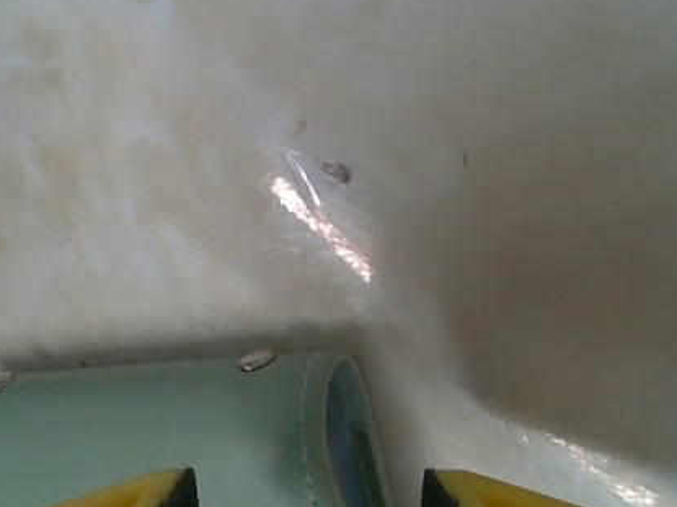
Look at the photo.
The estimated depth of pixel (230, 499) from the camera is 11.4 centimeters.
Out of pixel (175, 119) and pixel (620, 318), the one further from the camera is pixel (175, 119).
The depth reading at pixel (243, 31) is 10.9 centimeters.
